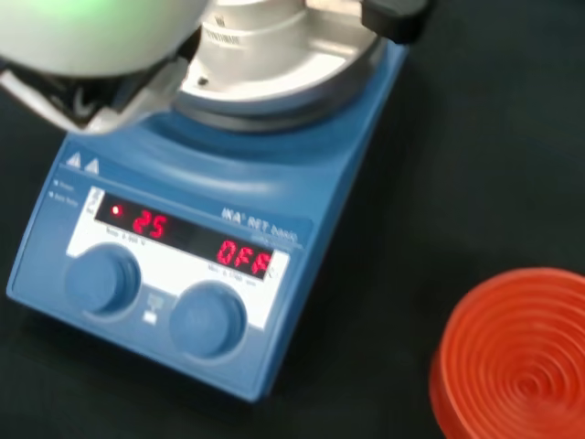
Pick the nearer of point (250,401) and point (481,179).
Point (250,401)
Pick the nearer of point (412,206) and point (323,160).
Point (323,160)
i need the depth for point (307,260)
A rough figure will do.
276 millimeters
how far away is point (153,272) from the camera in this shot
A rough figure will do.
293 millimeters
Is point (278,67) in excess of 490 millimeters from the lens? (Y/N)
N
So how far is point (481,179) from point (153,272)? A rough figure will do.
199 millimeters
